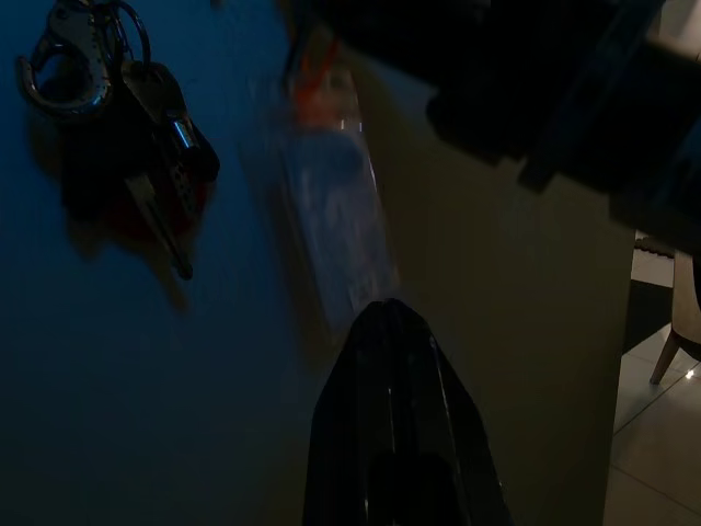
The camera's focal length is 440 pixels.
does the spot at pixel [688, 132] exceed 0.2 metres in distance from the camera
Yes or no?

no

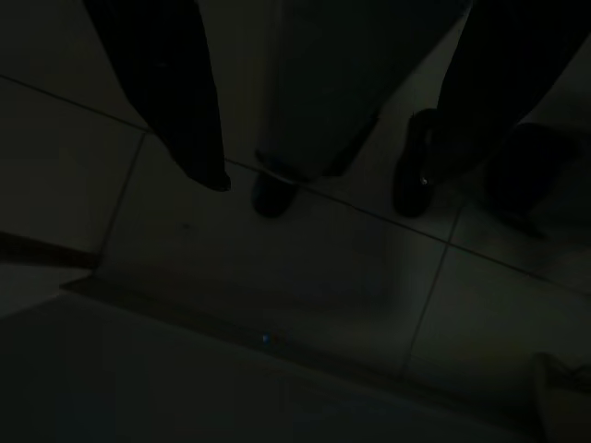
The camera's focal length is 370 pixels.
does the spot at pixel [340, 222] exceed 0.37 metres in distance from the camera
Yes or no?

yes

